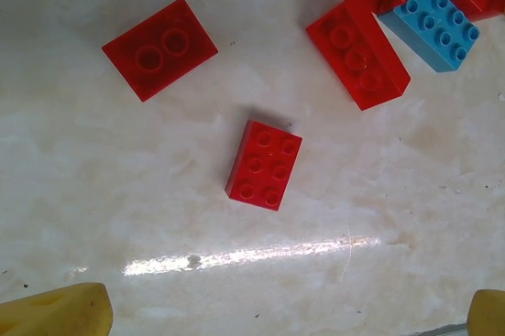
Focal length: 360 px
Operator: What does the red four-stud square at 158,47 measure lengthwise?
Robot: 4.8 centimetres
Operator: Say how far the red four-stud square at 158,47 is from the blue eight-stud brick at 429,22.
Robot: 16.6 centimetres
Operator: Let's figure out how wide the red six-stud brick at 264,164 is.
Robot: 3.4 centimetres
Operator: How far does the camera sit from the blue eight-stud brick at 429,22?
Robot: 22.9 centimetres
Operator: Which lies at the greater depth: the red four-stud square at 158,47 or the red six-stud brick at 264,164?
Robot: the red six-stud brick
